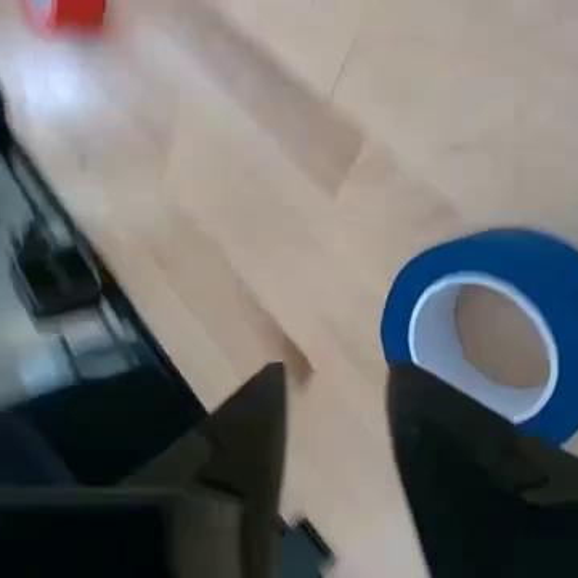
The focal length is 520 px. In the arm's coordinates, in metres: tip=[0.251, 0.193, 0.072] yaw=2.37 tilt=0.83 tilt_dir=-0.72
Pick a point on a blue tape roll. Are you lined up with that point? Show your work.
Blue tape roll: pixel (509, 259)
Where the gripper would land if lowered straight down: (509, 285)
Gap right in the picture ≈ 0.007 m
Gap up in the picture ≈ 0.014 m
Picture right, in the arm's axes = (cos(yaw), sin(yaw)) = (cos(2.37), sin(2.37)) = (-0.717, 0.697)
Picture up, in the arm's axes = (-sin(yaw), cos(yaw)) = (-0.697, -0.717)
Move = gap right × picture right + gap up × picture up = 0.007 × (-0.717, 0.697) + 0.014 × (-0.697, -0.717) = (-0.015, -0.005) m
Target = tip + move = (0.251, 0.193) + (-0.015, -0.005) = (0.236, 0.188) m
Distance to move = √((-0.015)² + (-0.005)²) = 0.016 m
Lined up (within 0.02 m)? 0.016 < 0.02, so yes
